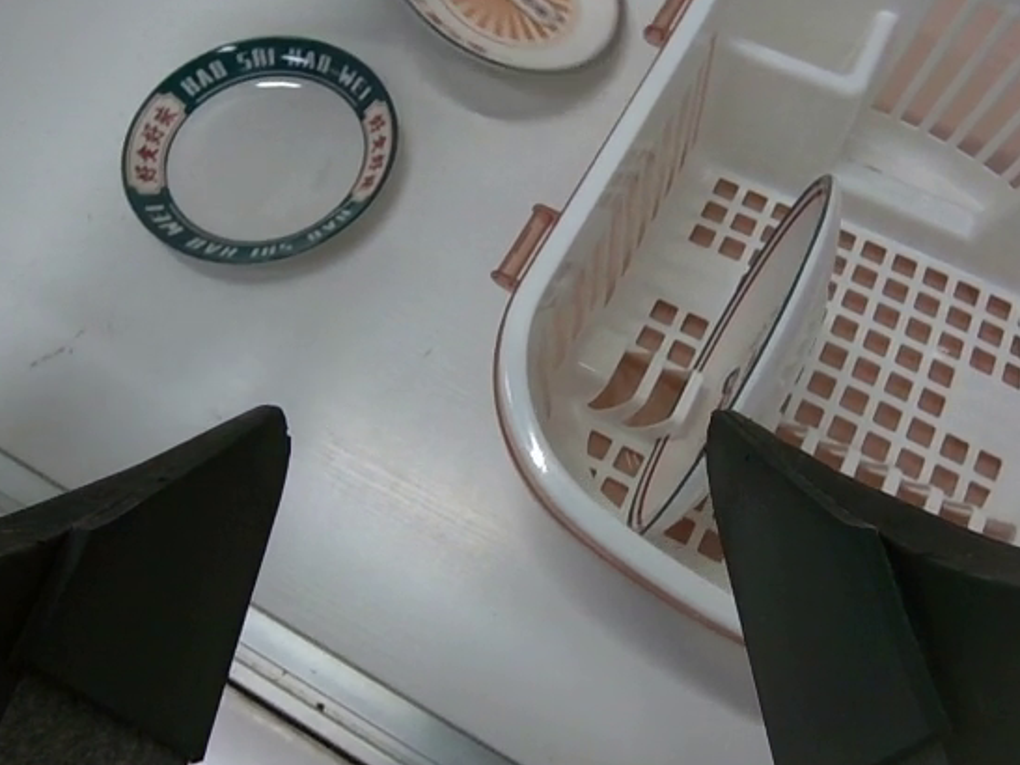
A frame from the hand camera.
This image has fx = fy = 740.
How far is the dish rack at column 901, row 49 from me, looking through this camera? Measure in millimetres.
Somewhere near 469 mm.
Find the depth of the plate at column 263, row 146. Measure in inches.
Approximately 21.3 in.
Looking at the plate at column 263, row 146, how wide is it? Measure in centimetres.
I'd estimate 19.8 cm.
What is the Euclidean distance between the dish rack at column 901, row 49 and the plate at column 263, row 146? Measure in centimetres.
That's roughly 44.5 cm.
